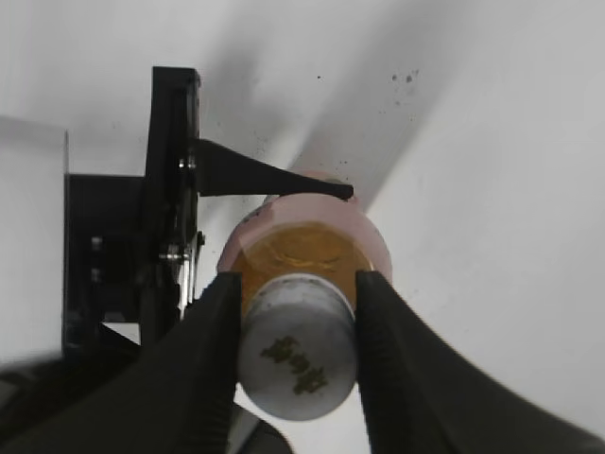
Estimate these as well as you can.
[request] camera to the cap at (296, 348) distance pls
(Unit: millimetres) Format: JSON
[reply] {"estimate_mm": 107}
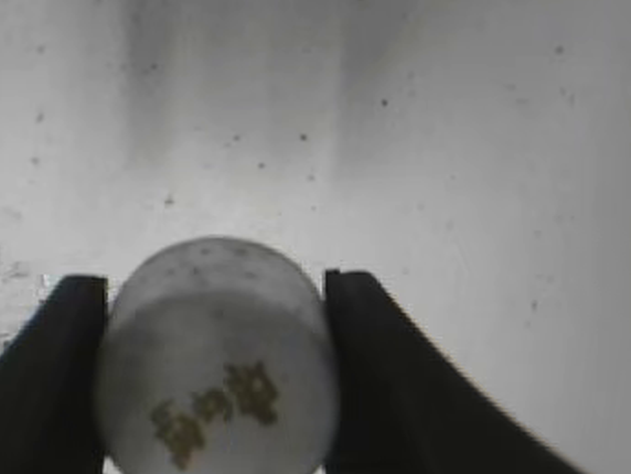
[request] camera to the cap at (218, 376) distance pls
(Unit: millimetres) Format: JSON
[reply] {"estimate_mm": 100}
